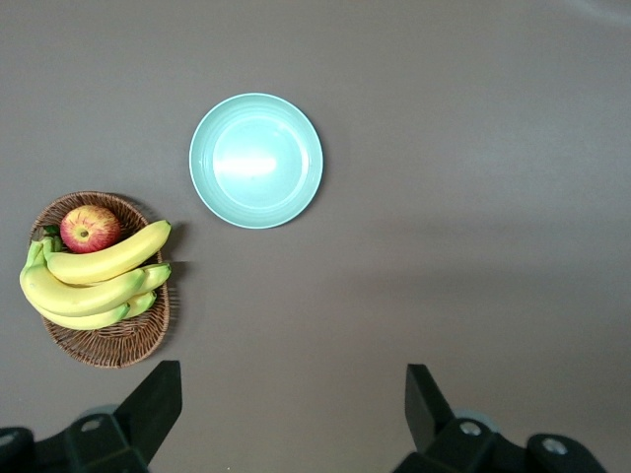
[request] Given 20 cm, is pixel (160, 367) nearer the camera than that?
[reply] Yes
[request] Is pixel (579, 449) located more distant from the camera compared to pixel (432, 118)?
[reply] No
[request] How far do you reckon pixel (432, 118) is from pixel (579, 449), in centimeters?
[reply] 55.1
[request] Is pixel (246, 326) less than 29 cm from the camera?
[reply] No
